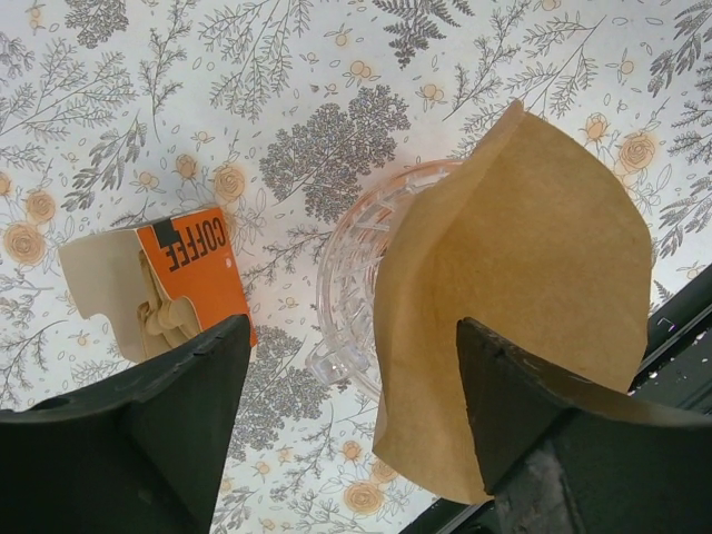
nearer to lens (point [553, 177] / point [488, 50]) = point [553, 177]
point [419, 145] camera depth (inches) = 13.9
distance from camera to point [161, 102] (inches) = 14.1
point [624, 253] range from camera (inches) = 5.1
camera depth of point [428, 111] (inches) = 13.6
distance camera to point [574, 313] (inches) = 5.6
